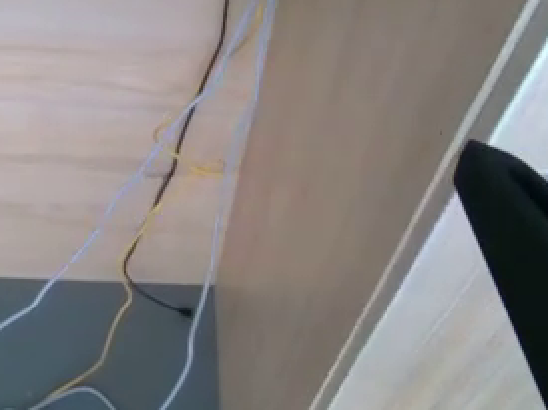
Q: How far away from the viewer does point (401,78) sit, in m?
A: around 0.46 m
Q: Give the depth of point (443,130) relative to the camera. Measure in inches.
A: around 16 in
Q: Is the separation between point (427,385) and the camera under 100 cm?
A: yes
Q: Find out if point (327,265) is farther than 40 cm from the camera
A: yes
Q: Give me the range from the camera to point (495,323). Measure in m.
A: around 0.51 m
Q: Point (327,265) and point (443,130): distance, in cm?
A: around 22 cm
